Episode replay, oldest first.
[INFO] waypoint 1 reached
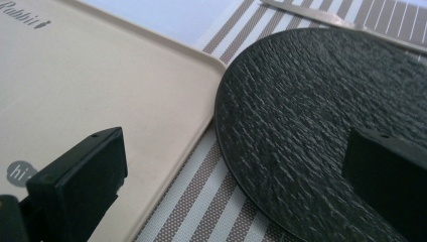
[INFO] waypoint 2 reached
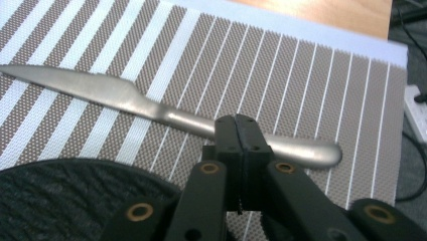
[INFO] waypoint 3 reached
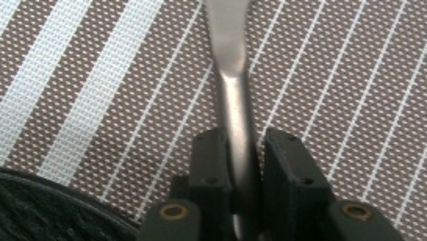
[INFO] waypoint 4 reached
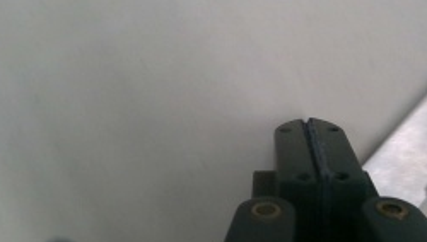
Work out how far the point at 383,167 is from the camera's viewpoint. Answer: 10.4 centimeters
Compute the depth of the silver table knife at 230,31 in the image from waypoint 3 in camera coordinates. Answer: 11.5 centimeters
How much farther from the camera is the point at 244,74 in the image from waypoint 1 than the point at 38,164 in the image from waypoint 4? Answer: 8.1 centimeters
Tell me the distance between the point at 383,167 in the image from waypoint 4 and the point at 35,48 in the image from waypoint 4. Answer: 11.4 centimeters
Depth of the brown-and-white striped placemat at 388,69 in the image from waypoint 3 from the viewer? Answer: 11.5 centimeters
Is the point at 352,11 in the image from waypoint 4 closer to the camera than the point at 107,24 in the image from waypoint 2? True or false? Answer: true
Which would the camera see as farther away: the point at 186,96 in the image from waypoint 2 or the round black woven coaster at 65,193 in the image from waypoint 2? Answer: the point at 186,96 in the image from waypoint 2
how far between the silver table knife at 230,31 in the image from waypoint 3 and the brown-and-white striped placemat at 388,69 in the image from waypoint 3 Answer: 5.5 centimeters
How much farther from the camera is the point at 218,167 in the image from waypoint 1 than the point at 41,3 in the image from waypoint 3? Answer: 6.8 centimeters
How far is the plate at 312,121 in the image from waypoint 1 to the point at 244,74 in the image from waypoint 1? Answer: 7.4 centimeters
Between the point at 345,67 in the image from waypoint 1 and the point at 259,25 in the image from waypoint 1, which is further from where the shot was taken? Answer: the point at 259,25 in the image from waypoint 1
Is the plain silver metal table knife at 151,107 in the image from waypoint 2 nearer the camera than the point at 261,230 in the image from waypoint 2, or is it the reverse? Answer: the point at 261,230 in the image from waypoint 2
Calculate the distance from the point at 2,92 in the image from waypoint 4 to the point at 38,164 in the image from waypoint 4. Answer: 2.6 centimeters
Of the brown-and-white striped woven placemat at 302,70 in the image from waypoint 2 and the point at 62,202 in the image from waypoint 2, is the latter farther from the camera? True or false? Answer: false
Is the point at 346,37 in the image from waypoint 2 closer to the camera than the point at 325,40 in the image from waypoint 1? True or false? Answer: true
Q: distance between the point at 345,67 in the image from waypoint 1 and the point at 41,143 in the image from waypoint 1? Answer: 29.7 centimeters
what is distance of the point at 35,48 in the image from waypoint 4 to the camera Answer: 12.7 centimeters
